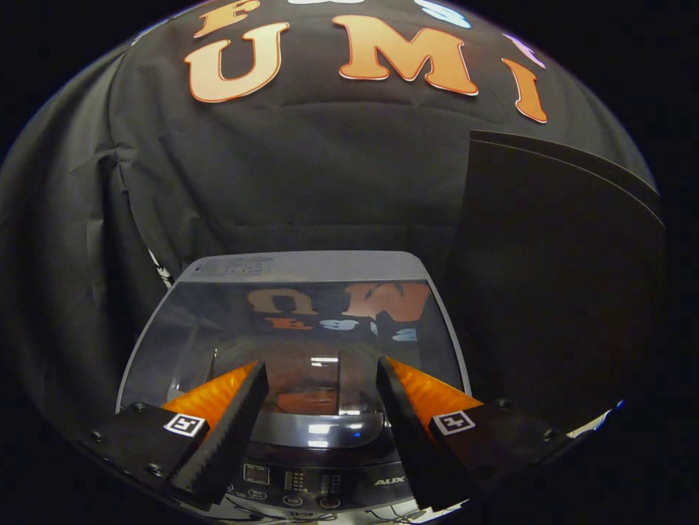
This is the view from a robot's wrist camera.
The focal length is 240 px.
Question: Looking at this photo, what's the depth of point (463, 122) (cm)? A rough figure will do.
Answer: 44 cm

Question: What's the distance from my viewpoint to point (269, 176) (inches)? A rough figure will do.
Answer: 22 in

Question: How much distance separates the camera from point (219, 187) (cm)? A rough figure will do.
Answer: 58 cm

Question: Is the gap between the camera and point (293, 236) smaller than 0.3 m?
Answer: No

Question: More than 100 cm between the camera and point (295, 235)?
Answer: No

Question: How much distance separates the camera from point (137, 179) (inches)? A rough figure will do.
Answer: 19 in

